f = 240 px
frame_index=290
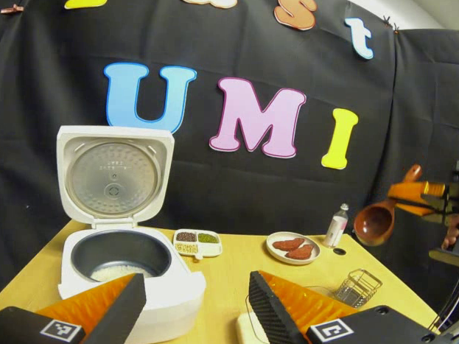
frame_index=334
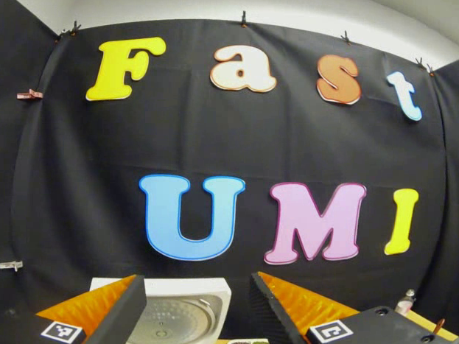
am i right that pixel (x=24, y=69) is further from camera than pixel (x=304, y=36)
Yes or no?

No

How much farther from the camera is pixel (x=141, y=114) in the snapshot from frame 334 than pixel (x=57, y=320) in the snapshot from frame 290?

67.1 centimeters

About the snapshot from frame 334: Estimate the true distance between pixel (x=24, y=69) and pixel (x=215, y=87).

77.6 centimeters

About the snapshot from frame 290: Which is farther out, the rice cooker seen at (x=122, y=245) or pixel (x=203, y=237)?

Pixel (x=203, y=237)

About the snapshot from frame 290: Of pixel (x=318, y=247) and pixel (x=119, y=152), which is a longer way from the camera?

Pixel (x=318, y=247)

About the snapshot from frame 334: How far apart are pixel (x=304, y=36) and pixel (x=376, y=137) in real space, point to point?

54.3 centimeters

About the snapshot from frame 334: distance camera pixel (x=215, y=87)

76.8 centimeters

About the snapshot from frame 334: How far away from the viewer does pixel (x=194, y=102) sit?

75.4 centimeters

